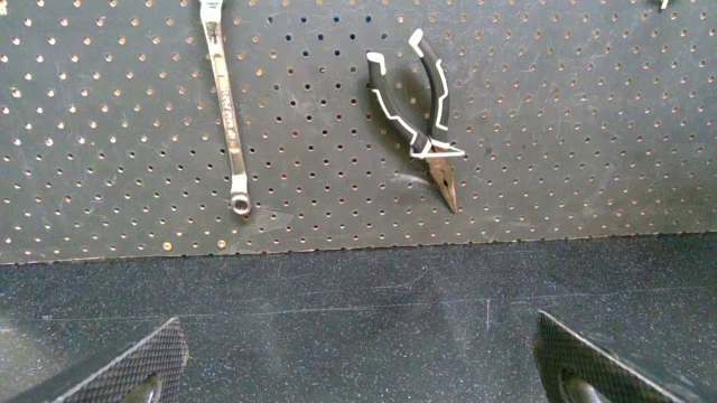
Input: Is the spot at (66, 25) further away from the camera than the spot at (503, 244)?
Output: no
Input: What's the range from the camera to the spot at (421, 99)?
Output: Depth: 31.3 cm.
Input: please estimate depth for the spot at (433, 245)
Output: Roughly 36.6 cm from the viewpoint.
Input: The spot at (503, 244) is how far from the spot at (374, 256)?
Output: That's roughly 13.2 cm.
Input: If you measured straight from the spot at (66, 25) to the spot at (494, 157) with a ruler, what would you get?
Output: ~36.7 cm
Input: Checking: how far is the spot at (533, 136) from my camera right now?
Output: 33.2 cm, roughly.
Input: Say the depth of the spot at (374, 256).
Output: That's 35.1 cm.
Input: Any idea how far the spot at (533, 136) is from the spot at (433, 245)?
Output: That's roughly 13.9 cm.
